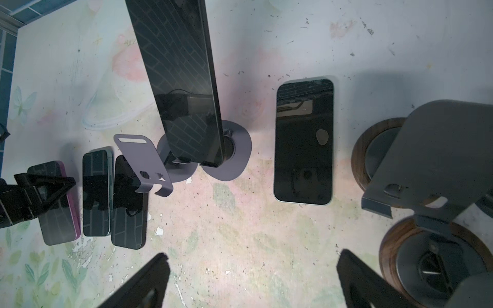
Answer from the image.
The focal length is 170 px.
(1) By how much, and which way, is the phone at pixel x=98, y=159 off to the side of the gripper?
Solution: 284 mm to the left, approximately.
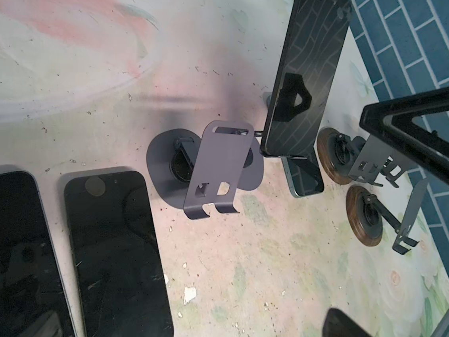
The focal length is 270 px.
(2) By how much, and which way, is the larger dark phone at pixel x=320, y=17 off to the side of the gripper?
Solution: 120 mm to the right, approximately.
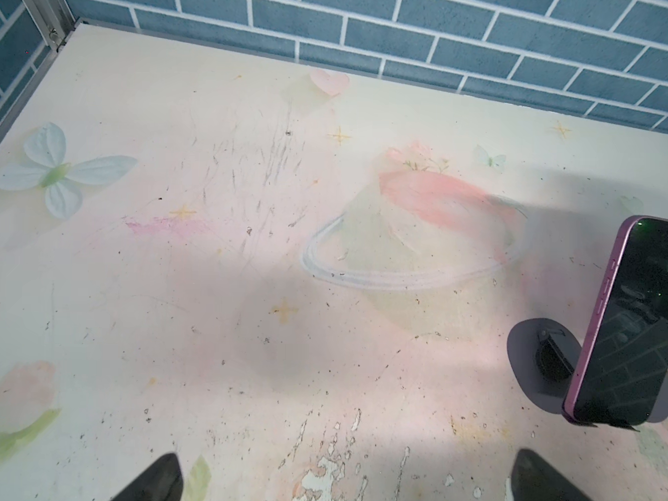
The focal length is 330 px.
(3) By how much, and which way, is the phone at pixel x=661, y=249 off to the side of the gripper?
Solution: 221 mm to the right, approximately.
